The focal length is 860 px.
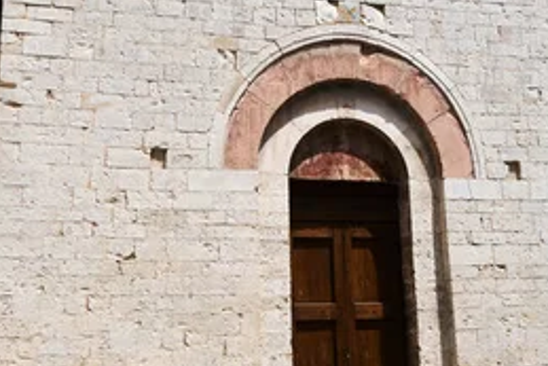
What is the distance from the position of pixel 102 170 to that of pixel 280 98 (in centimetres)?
174

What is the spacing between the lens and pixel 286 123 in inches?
316

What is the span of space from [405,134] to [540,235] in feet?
5.31

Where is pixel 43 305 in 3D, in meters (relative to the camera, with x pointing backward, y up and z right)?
(-7.02, -0.98, -1.84)

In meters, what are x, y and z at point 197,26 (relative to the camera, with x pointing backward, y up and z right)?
(-7.80, 1.43, -0.69)

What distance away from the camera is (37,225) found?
7112mm

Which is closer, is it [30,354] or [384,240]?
[30,354]

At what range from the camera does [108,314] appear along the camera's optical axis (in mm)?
7129

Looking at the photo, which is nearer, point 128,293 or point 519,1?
point 128,293

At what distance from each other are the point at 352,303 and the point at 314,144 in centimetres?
155

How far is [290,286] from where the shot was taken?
25.6 ft

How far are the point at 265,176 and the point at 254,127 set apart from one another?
45cm

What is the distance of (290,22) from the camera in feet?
26.4

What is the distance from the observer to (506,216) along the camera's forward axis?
8142 millimetres

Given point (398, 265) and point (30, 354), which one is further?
point (398, 265)

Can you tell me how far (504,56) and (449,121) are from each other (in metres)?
0.97

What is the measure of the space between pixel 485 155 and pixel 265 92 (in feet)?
7.32

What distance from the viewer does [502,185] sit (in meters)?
8.21

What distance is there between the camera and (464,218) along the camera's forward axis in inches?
316

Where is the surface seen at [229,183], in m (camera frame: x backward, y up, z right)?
(-7.57, 0.00, -0.39)

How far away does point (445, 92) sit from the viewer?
8266 millimetres
